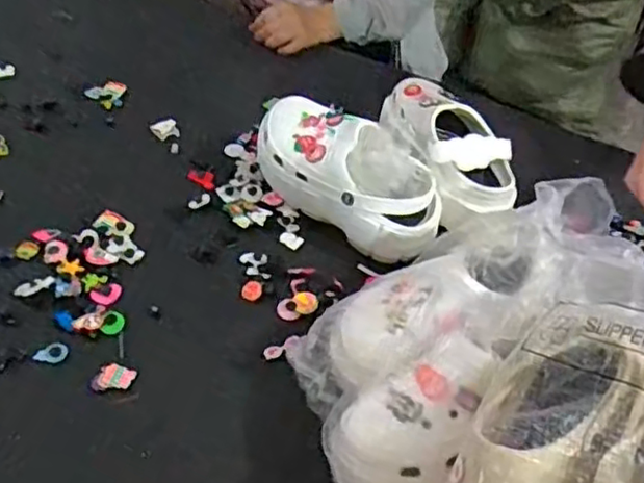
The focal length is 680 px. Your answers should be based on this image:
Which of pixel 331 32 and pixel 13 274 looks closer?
pixel 13 274

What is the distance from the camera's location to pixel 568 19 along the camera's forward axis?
1884 mm

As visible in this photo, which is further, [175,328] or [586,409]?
[175,328]

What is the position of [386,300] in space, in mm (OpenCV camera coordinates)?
(61, 55, 638)

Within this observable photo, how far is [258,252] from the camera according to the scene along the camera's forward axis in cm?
76.6

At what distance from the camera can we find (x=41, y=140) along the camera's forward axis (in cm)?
86.9

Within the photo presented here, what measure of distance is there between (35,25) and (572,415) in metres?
1.044

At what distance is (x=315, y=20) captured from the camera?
3.478ft

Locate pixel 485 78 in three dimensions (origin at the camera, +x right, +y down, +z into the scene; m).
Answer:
(0.527, -0.526, 2.172)

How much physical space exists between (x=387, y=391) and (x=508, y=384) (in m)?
0.101

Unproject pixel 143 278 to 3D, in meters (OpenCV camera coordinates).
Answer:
(-0.190, 0.039, 0.741)

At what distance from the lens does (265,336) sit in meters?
0.704

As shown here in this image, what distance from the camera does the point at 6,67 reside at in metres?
0.968

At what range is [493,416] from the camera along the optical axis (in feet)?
1.645

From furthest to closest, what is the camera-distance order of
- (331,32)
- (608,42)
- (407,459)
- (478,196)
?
(608,42), (331,32), (478,196), (407,459)

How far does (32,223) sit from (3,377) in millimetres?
189

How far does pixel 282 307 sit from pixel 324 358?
0.355 ft

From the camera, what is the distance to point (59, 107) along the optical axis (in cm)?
92.1

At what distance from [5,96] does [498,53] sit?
1.573 metres

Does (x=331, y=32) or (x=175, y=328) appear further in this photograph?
(x=331, y=32)

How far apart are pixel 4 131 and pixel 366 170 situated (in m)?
0.472

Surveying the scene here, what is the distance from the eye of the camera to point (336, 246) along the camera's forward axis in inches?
30.88

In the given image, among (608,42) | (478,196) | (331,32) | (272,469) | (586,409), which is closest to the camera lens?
(586,409)
